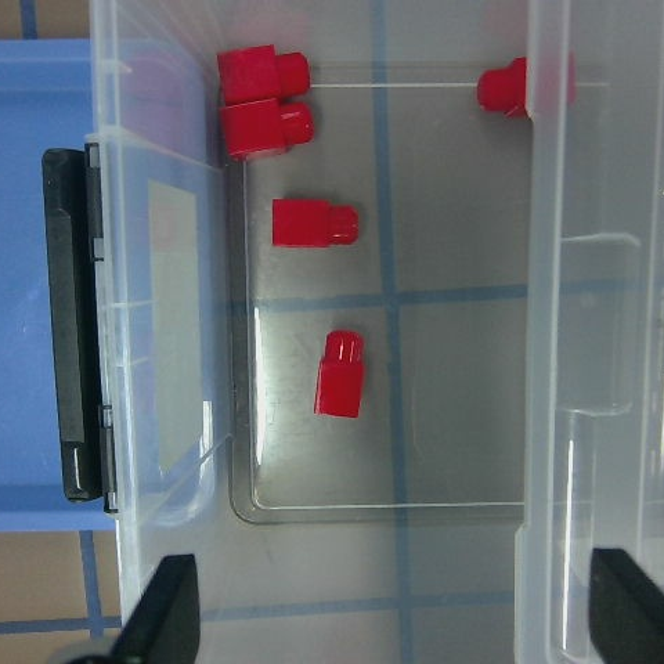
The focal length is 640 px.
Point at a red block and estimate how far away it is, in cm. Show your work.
Pixel: (255, 75)
Edges: (221, 78), (309, 67)
Span in pixels = sqrt((309 - 221)**2 + (78 - 67)**2) = 89 px
True span ~ 5.7 cm
Depth = focal length * true span / span in pixels = 640 * 5.7 / 89 = 41.0 cm
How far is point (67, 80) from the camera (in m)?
0.439
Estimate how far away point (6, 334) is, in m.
0.466
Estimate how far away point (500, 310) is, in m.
0.471
